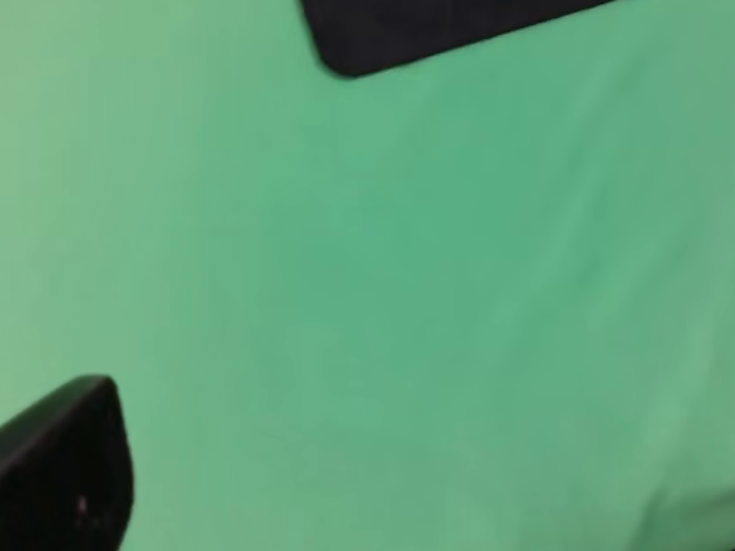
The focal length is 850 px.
(1) hmm, the bright green cloth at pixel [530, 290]... left of my hand or right?
Solution: right
(2) Ignoring left-right and up-down, how far ahead of the fingers along the approach axis is the bright green cloth? (in meters)
Solution: approximately 0.289 meters
